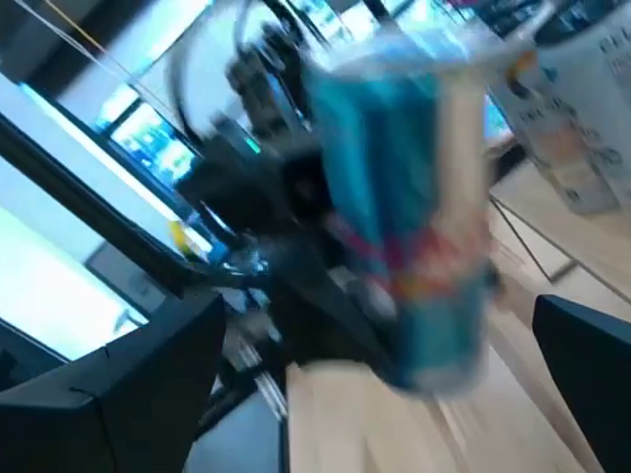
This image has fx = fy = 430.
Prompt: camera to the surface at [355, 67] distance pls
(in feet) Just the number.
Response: 0.4

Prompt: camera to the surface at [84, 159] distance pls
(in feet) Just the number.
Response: 11.6

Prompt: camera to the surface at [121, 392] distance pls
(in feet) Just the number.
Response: 0.2

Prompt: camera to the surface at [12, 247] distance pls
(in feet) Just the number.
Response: 9.5

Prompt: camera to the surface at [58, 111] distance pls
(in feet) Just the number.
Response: 11.4

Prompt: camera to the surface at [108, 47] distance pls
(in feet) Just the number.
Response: 11.1

